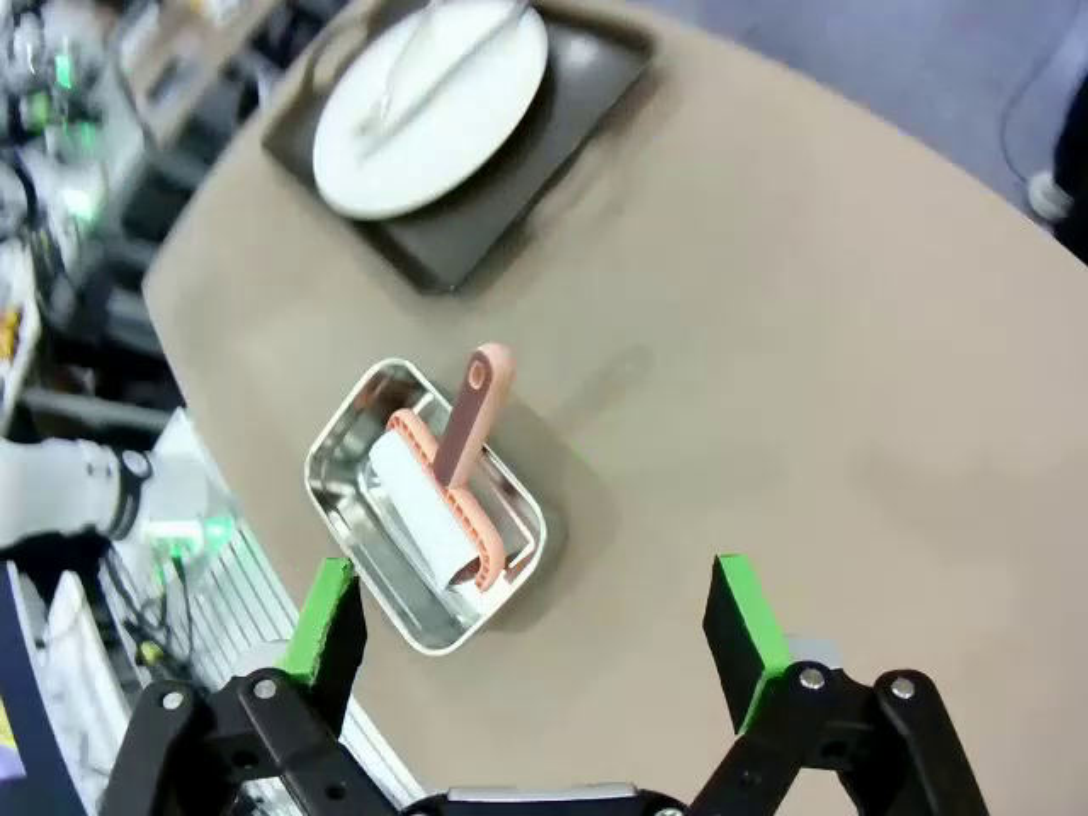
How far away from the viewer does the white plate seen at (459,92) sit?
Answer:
502 mm.
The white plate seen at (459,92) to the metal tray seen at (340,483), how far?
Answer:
357 mm.
